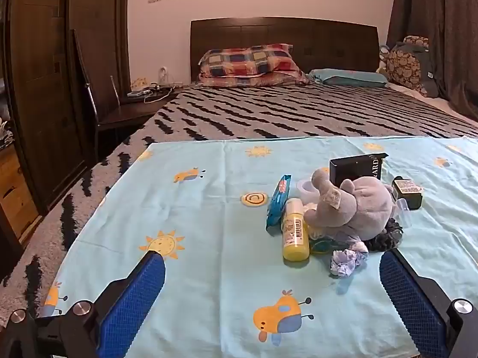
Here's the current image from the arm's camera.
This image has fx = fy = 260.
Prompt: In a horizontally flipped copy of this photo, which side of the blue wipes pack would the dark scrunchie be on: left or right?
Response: left

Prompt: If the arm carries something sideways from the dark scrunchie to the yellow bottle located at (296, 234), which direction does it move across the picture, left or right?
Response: left

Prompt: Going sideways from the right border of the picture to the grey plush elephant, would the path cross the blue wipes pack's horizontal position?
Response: no

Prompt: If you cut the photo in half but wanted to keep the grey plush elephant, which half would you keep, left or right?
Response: right

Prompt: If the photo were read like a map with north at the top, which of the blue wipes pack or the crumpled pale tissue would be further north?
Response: the blue wipes pack

